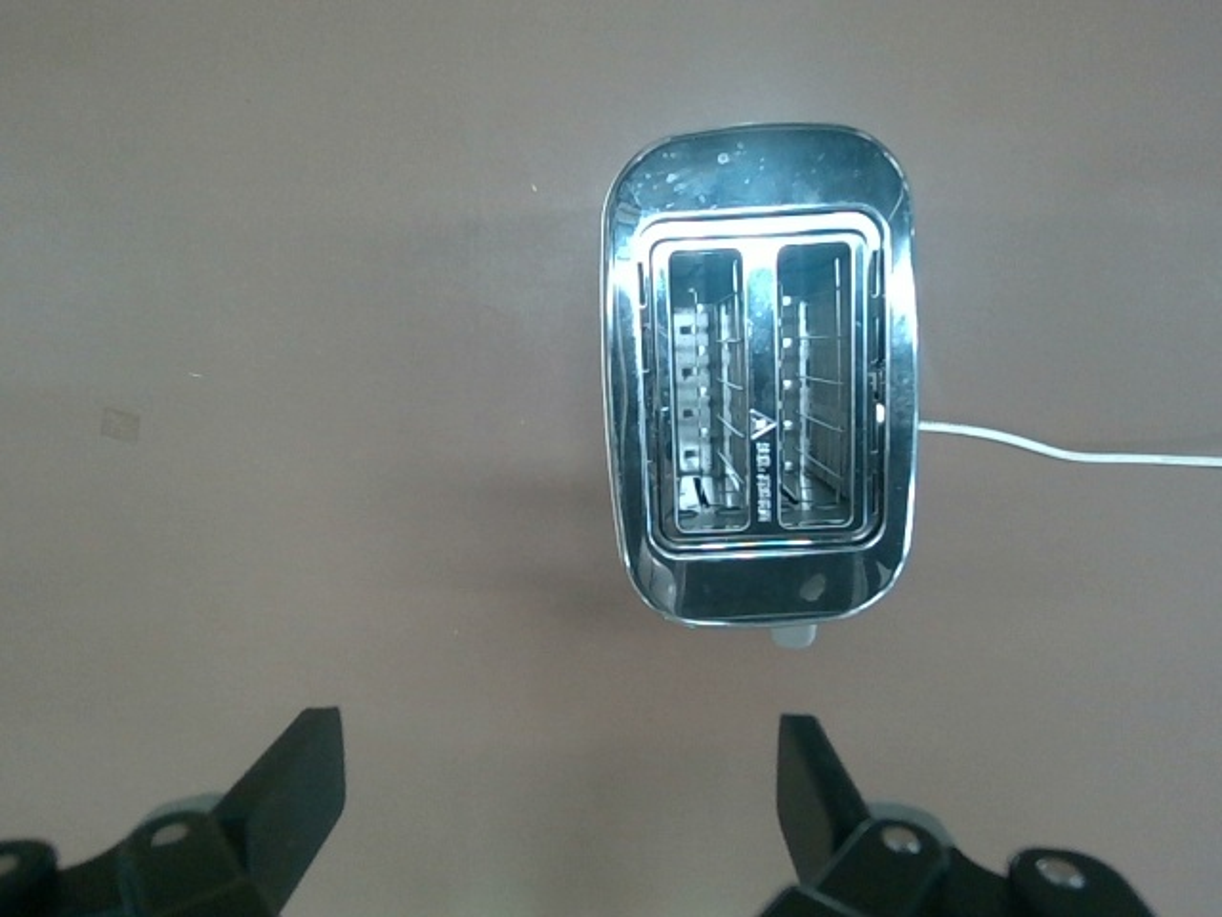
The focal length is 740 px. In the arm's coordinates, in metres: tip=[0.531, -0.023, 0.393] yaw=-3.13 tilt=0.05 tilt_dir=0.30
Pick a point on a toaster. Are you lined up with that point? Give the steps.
Toaster: at (764, 459)
Where the gripper would land: (610, 522)
Gap right in the picture ≈ 0.077 m
Gap up in the picture ≈ 0.033 m
Picture right, in the arm's axes = (cos(yaw), sin(yaw)) = (cos(-3.13), sin(-3.13)) = (-1.000, -0.012)
Picture up, in the arm's axes = (-sin(yaw), cos(yaw)) = (0.012, -1.000)
Move = gap right × picture right + gap up × picture up = 0.077 × (-1.000, -0.012) + 0.033 × (0.012, -1.000) = (-0.077, -0.034) m
New position = tip + move = (0.531, -0.023) + (-0.077, -0.034) = (0.454, -0.057) m
Distance to move = √((-0.077)² + (-0.034)²) = 0.084 m
Lined up (within 0.02 m)? 0.084 ≥ 0.02, so no
